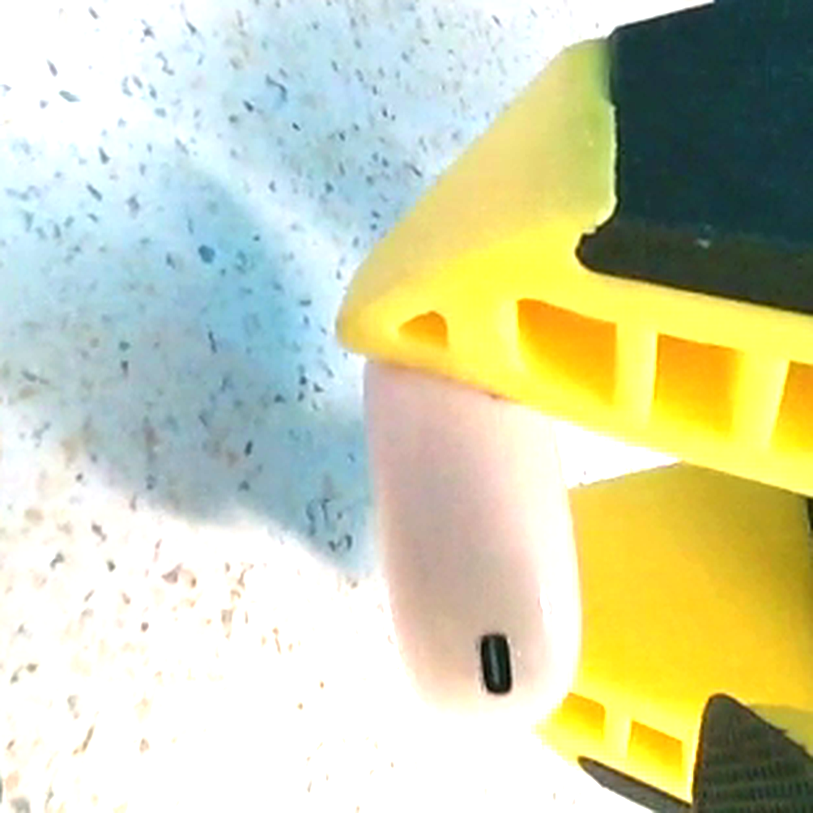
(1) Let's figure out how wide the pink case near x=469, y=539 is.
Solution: 2.0 centimetres
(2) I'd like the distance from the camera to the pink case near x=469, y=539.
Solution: 10.1 centimetres
